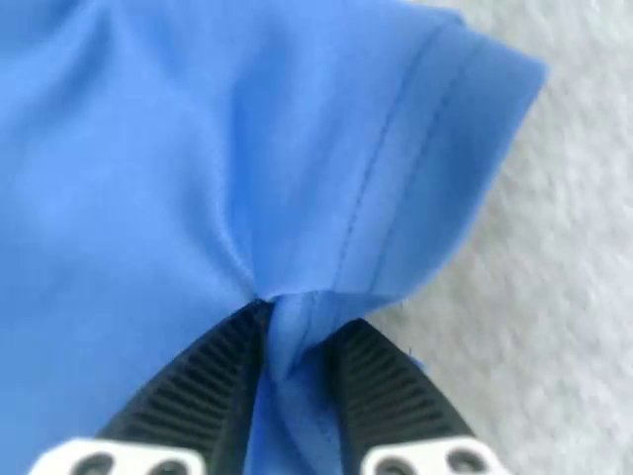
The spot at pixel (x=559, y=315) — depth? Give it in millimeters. Around 184 millimeters.
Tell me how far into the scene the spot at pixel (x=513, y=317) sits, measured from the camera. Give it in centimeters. Around 17.6 centimeters.
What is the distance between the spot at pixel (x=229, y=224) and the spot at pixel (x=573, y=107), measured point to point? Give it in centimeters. Around 13.6 centimeters.
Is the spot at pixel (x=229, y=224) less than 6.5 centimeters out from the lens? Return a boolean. False
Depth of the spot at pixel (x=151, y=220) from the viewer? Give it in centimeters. Around 12.4 centimeters.
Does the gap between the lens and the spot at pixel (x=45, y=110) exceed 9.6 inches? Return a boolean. False
